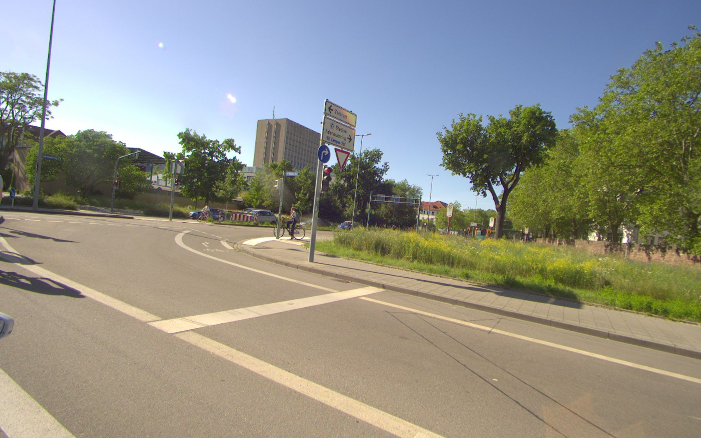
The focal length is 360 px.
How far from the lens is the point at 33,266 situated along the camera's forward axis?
6.92 metres

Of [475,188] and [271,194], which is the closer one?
[475,188]

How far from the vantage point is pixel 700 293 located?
10374 mm

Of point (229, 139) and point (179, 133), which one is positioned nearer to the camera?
point (179, 133)

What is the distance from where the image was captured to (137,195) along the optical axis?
5527 centimetres

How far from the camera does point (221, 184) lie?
2000 inches

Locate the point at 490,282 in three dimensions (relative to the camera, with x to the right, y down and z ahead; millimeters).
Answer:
(4321, 1620, 11248)

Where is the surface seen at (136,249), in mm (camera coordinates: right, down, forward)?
(-6553, 614, 10949)

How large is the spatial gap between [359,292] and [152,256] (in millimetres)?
6034

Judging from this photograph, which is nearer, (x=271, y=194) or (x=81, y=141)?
(x=81, y=141)

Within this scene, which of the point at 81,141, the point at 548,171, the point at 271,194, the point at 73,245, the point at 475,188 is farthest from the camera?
the point at 271,194

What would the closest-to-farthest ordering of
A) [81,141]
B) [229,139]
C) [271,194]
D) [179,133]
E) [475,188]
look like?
[475,188] < [81,141] < [179,133] < [229,139] < [271,194]

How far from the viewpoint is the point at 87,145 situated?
38.6m

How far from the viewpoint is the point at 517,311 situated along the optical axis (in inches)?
322

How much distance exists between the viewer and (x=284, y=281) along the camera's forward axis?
348 inches

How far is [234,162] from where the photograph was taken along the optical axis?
54995 millimetres

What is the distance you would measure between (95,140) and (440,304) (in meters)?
45.0

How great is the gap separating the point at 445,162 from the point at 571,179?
23.3 meters

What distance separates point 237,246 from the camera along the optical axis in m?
15.4

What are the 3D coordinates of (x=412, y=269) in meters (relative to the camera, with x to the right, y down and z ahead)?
(2.11, 1.35, 12.60)

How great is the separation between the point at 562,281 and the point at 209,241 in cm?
1378

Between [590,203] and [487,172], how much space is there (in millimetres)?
22712

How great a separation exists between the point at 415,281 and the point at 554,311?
11.9ft
